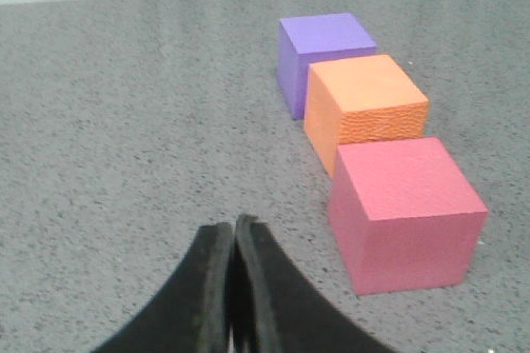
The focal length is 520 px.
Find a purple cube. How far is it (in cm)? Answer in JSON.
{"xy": [311, 39], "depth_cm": 39.9}
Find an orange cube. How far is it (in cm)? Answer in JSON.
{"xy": [362, 98], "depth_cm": 33.1}
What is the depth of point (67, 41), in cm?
53.3
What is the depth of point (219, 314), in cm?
8.6
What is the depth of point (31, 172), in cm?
37.1
